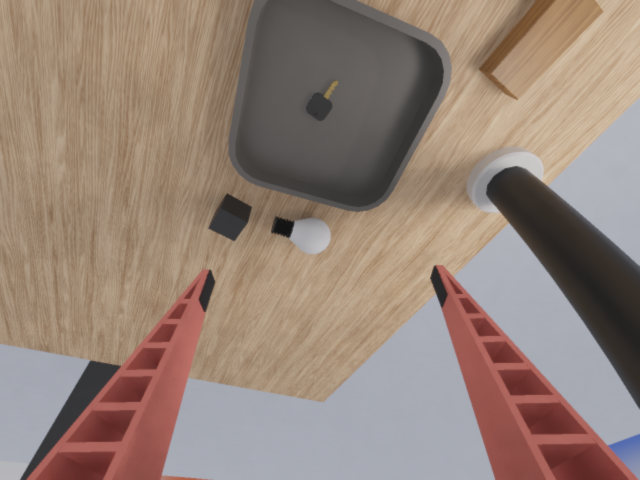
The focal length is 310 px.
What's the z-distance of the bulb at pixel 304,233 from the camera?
41.2 cm.

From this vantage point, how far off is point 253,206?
Depth: 43.2 cm.

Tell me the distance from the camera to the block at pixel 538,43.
That's 29.7 cm.

